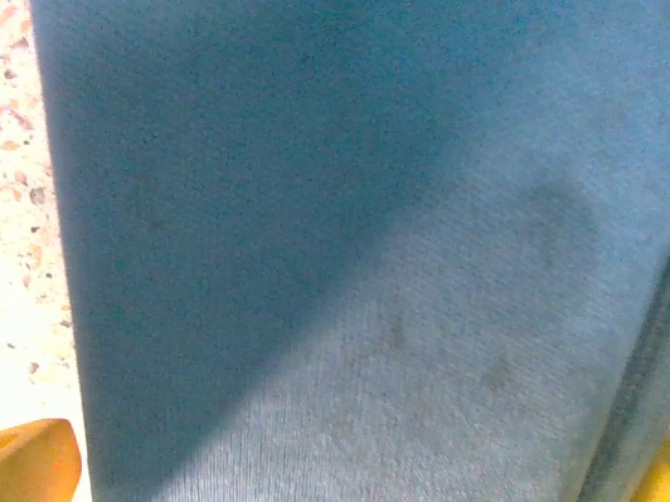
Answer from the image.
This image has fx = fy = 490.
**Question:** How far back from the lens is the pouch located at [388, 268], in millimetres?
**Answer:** 73

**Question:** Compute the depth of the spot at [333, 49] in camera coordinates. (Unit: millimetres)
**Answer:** 66

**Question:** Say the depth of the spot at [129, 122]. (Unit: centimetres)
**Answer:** 6.9

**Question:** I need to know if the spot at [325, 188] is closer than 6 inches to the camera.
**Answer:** yes

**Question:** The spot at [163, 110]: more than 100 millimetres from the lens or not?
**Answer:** no

